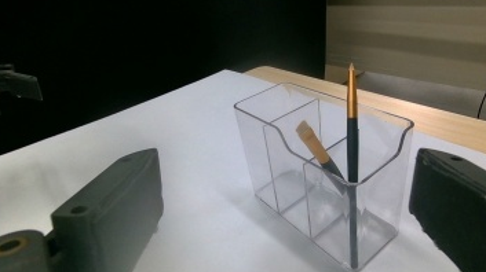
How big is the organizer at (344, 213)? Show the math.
True span ~ 13.0 cm
Edge pixels: (245, 154), (400, 201)
Span in the image = sqrt((400 - 245)**2 + (201 - 154)**2) = 162 px
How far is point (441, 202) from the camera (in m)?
0.077
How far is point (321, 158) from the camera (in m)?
0.176
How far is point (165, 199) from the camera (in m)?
0.320
